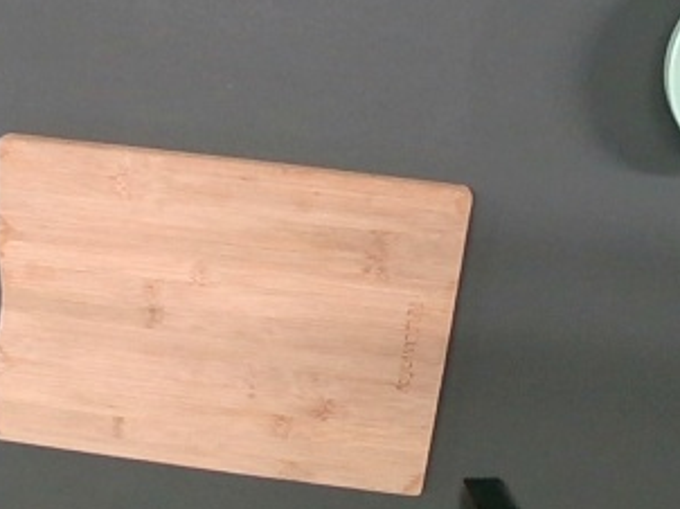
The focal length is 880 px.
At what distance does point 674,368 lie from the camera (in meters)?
0.653

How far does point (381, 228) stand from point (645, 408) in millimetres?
240

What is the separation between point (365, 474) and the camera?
0.667 metres

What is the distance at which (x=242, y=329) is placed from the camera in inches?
24.77

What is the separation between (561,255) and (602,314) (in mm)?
53

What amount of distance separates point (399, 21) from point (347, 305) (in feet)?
0.651

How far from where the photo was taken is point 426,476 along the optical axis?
26.70 inches

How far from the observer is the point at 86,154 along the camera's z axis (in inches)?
23.26

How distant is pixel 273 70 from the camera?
58.5 centimetres

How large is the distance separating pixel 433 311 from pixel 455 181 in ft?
0.306

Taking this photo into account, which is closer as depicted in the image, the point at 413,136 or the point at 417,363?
the point at 413,136

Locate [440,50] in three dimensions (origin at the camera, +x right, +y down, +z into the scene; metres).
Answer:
(0.066, -0.136, 0.582)

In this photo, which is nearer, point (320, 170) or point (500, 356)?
point (320, 170)

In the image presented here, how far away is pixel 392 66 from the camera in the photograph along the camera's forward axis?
0.585 meters

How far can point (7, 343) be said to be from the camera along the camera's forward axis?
2.082 feet

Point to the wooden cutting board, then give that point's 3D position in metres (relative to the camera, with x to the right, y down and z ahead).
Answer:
(226, 314), at (-0.082, 0.042, 0.626)

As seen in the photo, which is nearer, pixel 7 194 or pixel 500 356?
pixel 7 194

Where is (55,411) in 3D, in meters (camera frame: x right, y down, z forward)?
(-0.216, 0.118, 0.651)
